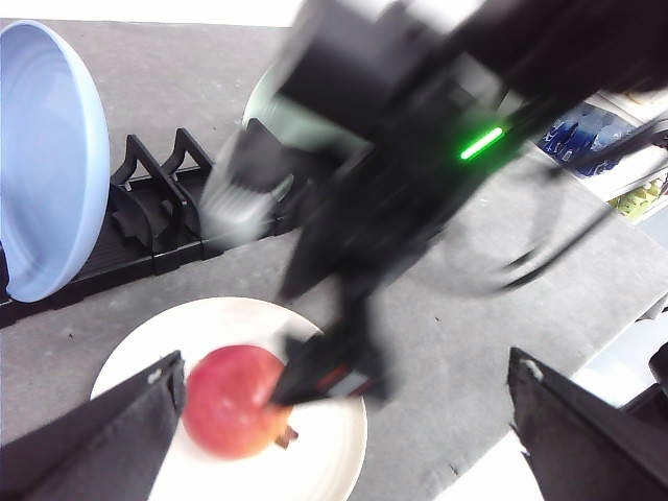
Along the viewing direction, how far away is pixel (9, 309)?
Looks like 36.2 cm.
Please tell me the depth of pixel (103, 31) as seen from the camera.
Pixel (103, 31) sits about 70.6 cm away.
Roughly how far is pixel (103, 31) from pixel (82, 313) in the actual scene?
I get 50.5 cm.
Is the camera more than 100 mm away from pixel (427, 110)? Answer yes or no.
Yes
